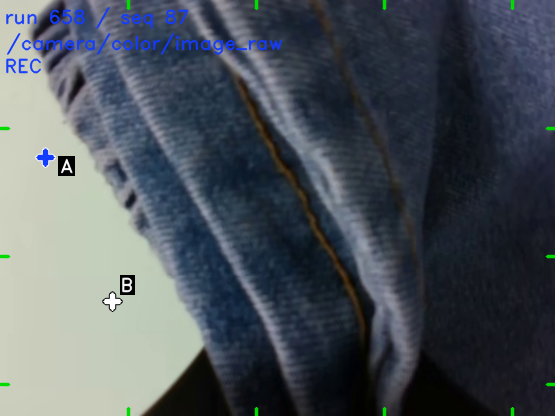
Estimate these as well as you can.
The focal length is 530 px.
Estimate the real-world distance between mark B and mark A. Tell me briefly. Just about 4.8 cm.
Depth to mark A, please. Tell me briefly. Looks like 16.0 cm.
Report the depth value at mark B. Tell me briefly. About 16.1 cm.
